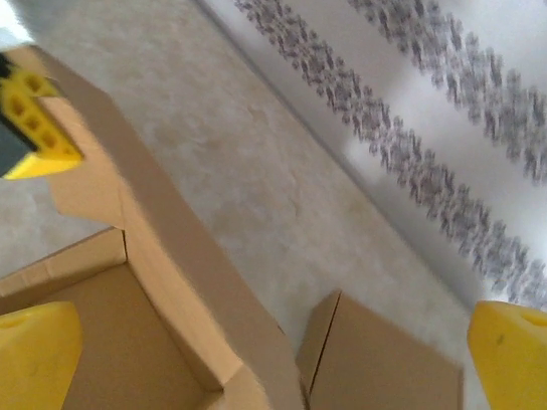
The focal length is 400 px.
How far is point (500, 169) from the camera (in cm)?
45.4
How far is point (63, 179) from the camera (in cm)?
27.9
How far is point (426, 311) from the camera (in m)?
0.482
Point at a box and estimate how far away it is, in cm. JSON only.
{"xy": [359, 364], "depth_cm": 34.8}
